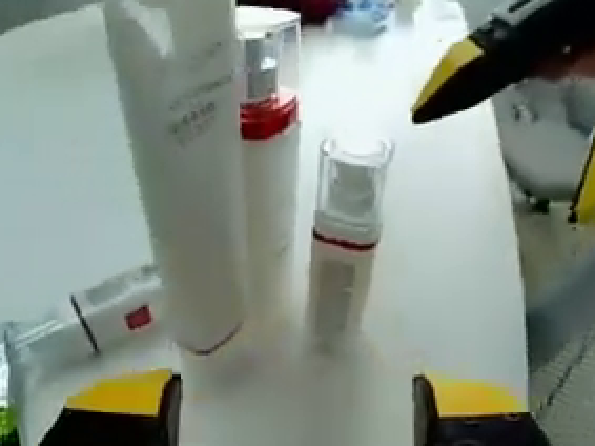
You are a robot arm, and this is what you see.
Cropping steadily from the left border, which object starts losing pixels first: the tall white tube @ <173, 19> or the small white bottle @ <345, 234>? the tall white tube
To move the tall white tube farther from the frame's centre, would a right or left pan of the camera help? right
